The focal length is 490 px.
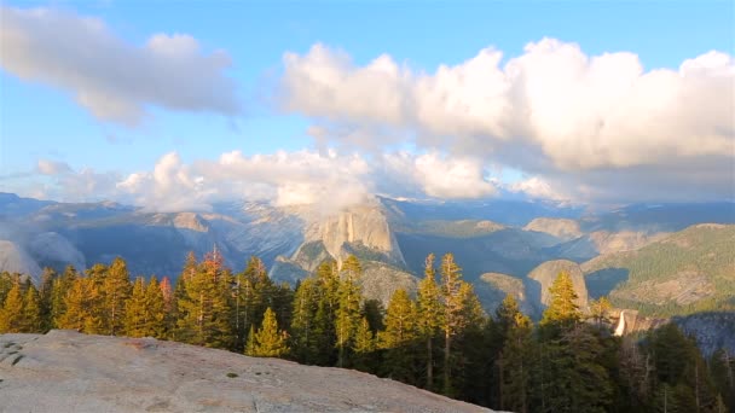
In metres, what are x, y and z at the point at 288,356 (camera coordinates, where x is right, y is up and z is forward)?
(-9.66, -18.35, 59.22)

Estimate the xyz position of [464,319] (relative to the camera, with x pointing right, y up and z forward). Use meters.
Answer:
(12.61, -14.64, 62.91)

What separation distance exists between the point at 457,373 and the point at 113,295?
47.3 m

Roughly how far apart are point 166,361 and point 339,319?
3081 cm

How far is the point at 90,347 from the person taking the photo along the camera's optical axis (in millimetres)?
35625

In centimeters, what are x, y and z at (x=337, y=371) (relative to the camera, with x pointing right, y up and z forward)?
(-239, -1329, 3912)

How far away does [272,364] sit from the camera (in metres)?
37.9

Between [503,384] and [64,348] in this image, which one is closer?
[64,348]

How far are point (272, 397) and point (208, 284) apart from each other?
34.7 metres

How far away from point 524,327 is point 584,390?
9.87 m

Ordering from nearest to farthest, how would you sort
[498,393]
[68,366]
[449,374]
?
[68,366]
[449,374]
[498,393]

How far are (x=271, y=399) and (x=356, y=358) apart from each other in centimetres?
3262

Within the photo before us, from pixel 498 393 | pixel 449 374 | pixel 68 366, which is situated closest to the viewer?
pixel 68 366

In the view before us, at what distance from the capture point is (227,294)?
70688 millimetres

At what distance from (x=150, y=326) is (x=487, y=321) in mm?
50447

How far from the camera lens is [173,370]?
31969 millimetres

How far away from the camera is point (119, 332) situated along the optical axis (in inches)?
2569

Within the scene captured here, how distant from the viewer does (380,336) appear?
58406mm

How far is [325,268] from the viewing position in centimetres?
7031

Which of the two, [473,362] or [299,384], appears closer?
[299,384]

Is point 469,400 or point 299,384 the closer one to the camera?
point 299,384

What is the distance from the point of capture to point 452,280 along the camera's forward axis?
5722 centimetres

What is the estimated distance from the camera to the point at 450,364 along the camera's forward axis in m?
57.1
